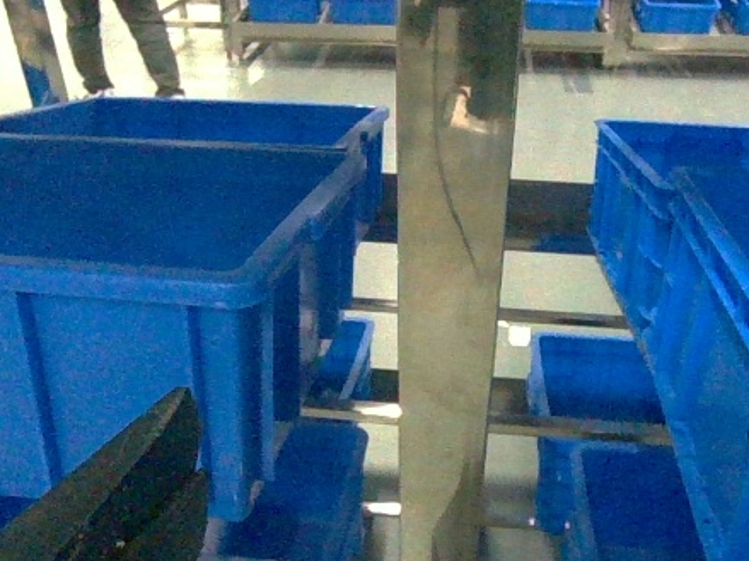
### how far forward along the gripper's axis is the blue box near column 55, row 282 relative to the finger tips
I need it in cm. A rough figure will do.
23 centimeters

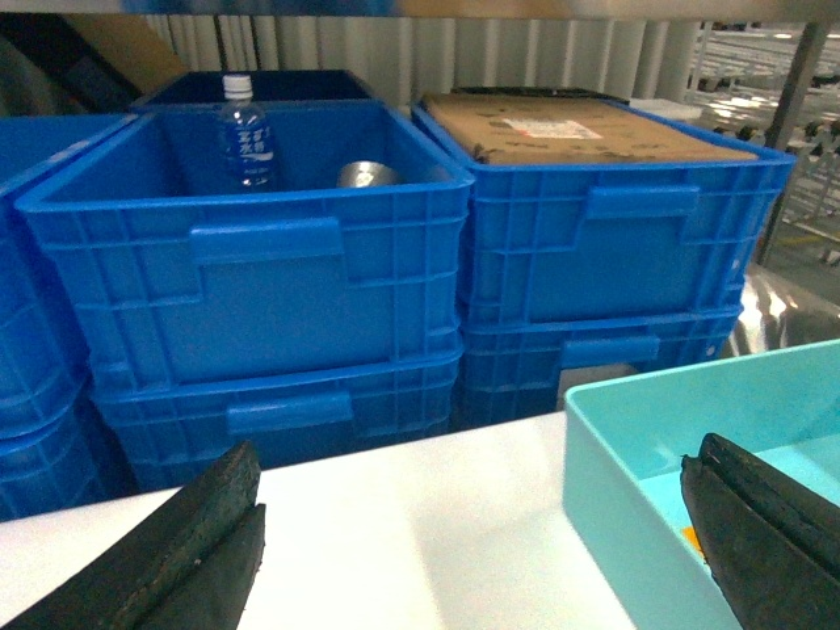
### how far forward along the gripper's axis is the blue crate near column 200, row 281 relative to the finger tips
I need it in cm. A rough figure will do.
28 centimeters

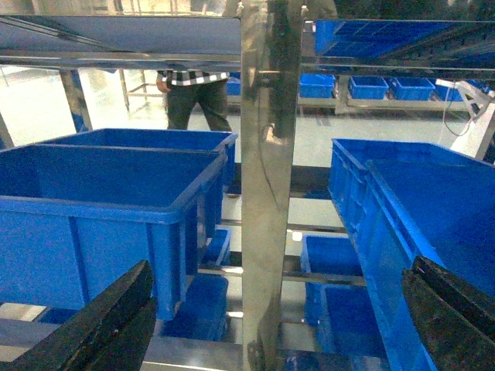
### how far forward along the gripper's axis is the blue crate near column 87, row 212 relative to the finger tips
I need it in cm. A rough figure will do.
23 centimeters

